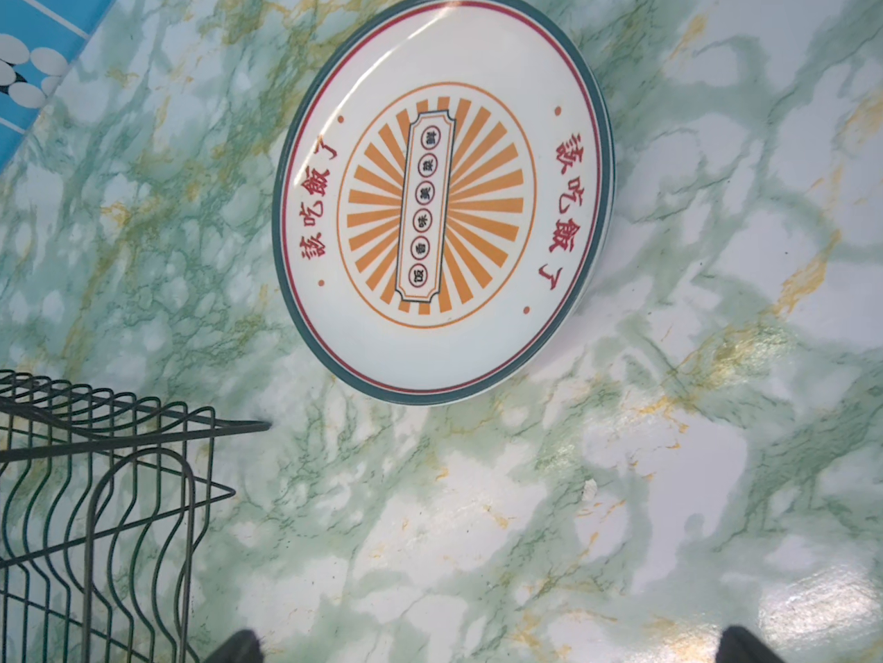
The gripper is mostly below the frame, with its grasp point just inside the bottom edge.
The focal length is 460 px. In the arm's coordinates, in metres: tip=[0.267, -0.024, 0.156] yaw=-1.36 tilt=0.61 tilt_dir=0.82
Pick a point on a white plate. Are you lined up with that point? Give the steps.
White plate: pixel (442, 199)
Spot straight below the gripper: (591, 502)
Gap right in the picture ≈ -0.065 m
Gap up in the picture ≈ 0.140 m
Picture right, in the arm's axes = (cos(yaw), sin(yaw)) = (cos(-1.36), sin(-1.36)) = (0.209, -0.978)
Picture up, in the arm's axes = (-sin(yaw), cos(yaw)) = (0.978, 0.209)
Move = gap right × picture right + gap up × picture up = -0.065 × (0.209, -0.978) + 0.140 × (0.978, 0.209) = (0.123, 0.093) m
Goal = tip + move = (0.267, -0.024) + (0.123, 0.093) = (0.390, 0.069) m
Length of the move = √(0.123² + 0.093²) = 0.154 m
Lined up (within 0.02 m)? 0.154 ≥ 0.02, so no
